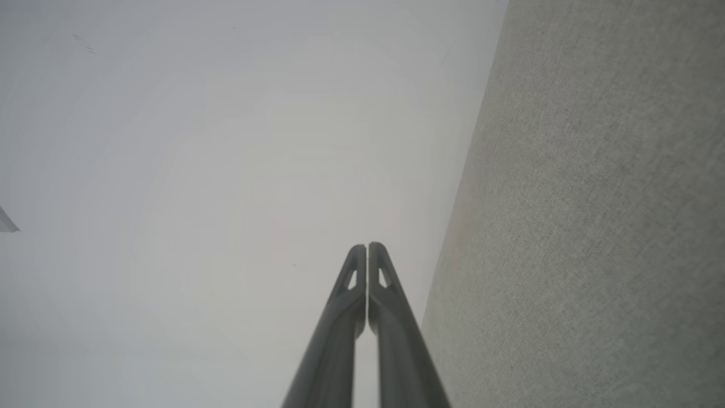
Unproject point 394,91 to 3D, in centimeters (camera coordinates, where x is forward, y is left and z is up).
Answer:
(51.2, -6.0, 20.4)

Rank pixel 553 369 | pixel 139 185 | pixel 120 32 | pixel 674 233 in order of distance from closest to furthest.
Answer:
pixel 674 233 → pixel 553 369 → pixel 120 32 → pixel 139 185

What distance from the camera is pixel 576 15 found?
17.6cm

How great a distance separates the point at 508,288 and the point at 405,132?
0.37 meters

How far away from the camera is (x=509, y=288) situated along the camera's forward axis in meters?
0.24

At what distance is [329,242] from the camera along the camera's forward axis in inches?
25.73

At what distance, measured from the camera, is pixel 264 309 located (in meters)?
0.73

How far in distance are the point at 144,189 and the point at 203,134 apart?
0.18 metres

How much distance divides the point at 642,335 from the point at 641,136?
9.6 cm

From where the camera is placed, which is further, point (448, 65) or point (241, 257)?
point (241, 257)

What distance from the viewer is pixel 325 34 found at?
0.47 m

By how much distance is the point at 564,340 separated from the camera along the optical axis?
17.7 centimetres

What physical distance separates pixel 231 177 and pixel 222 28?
10.31 inches

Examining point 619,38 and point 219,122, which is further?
point 219,122

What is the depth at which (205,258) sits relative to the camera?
64.2 cm

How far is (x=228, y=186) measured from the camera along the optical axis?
569 millimetres

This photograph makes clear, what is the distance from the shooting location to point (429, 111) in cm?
53.3

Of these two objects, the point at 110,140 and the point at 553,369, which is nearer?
the point at 553,369

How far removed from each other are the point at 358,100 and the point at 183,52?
29.9 centimetres

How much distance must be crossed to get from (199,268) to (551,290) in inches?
27.54

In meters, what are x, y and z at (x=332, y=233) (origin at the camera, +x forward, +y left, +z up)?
(0.639, 0.066, -0.071)

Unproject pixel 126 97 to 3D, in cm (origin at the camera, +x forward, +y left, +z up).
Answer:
(47.0, 40.7, 18.2)

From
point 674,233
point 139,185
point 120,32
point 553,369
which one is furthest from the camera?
point 139,185
